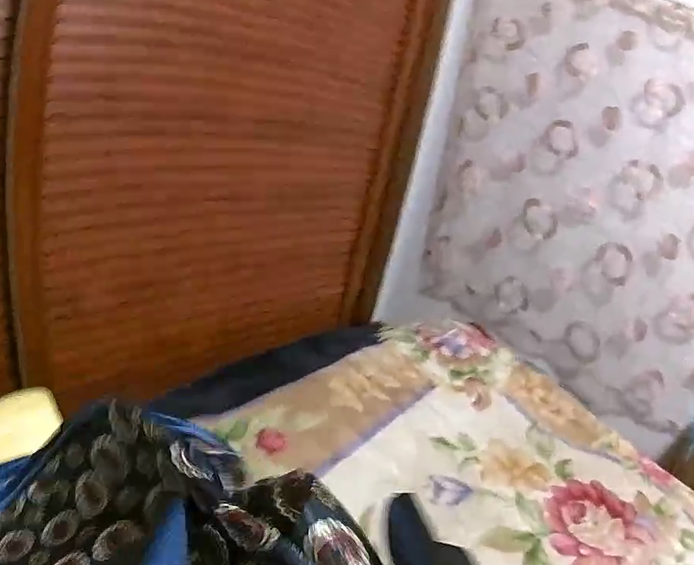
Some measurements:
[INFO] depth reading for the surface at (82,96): 0.552 m
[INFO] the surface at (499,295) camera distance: 1.842 m
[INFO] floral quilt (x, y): (563,475)
